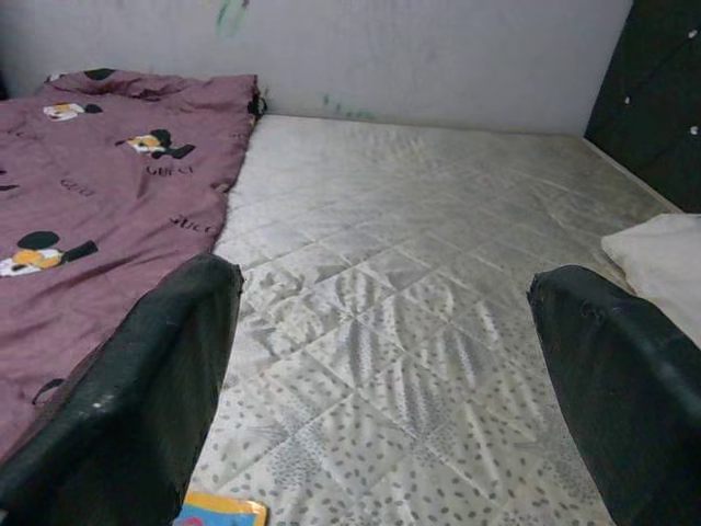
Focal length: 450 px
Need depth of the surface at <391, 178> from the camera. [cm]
Along the camera's viewing axis, the surface at <391, 178> is 108.8 centimetres out.
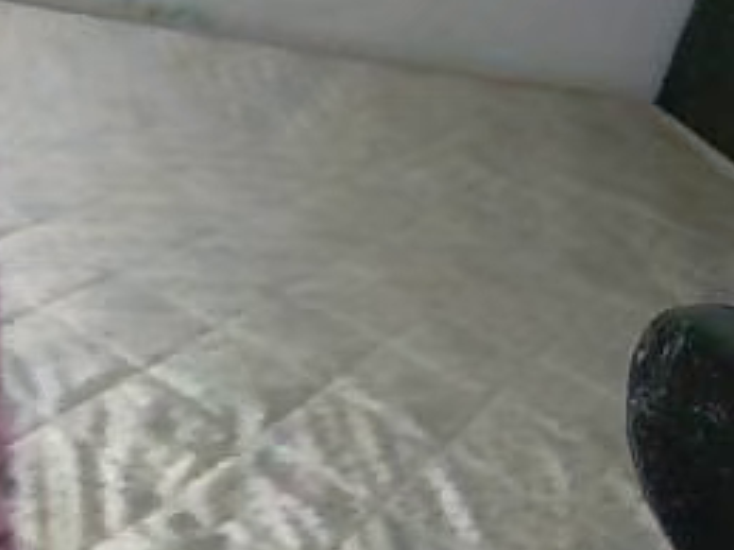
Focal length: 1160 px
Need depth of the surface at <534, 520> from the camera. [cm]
Along the camera's viewing axis, the surface at <534, 520> is 79.4 centimetres out.
